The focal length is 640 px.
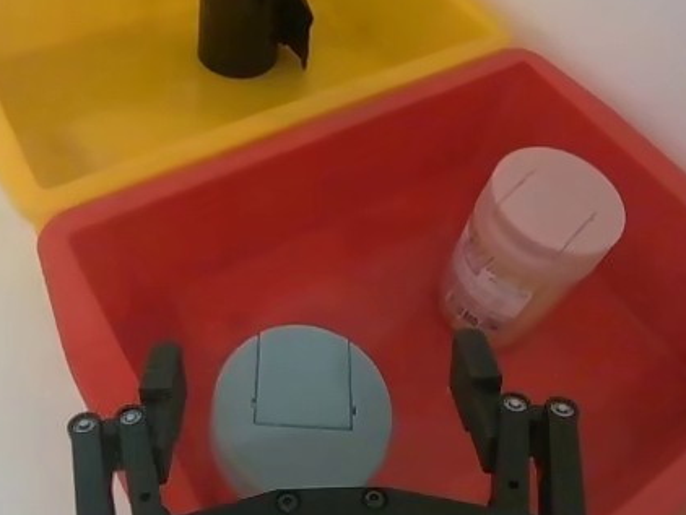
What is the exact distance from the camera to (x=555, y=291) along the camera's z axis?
249 mm

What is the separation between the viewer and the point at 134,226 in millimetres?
225

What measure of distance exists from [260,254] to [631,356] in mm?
174

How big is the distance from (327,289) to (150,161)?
0.103m

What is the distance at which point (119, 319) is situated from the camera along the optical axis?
25.8cm

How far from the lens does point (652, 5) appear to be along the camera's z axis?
0.936ft

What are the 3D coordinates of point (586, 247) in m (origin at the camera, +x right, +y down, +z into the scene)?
(0.084, -0.004, 0.228)

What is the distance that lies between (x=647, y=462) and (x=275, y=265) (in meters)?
0.175

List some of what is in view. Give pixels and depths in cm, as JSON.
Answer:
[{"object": "grey-lidded jar", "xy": [303, 400], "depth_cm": 17.8}]

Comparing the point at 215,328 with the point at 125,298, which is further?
the point at 215,328

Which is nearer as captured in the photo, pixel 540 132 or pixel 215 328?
pixel 215 328

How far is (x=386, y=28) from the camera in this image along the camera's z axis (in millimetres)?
374

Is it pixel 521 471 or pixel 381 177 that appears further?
pixel 381 177

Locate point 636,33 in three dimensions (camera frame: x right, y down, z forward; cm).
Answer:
(13.4, -10.3, 29.6)

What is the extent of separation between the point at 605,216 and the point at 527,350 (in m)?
0.082

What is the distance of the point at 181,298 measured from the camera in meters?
0.277

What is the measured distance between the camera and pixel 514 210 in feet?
0.762

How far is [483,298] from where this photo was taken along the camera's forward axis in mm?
263
